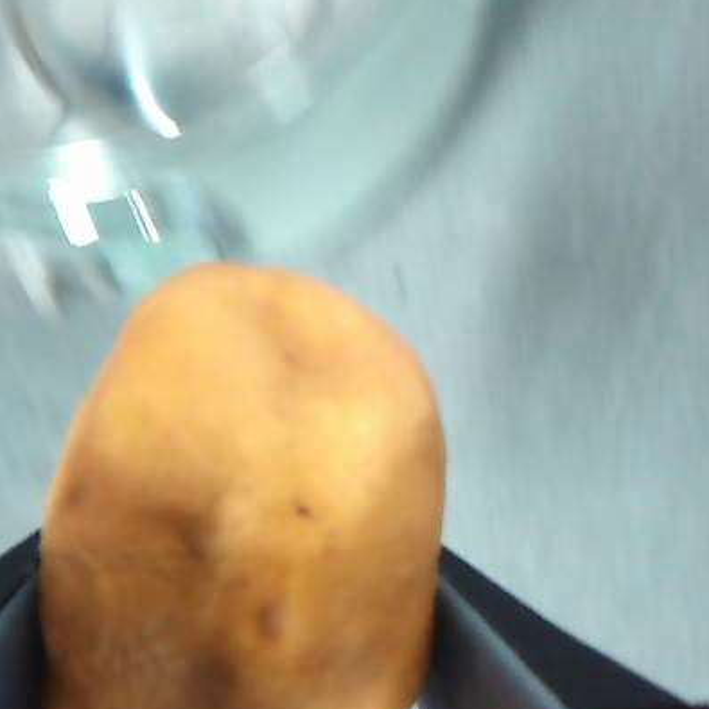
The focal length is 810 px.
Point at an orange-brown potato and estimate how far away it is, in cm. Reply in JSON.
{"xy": [246, 519], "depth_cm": 8.6}
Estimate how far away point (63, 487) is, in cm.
9.7
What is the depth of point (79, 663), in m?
0.094
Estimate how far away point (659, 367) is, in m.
0.311
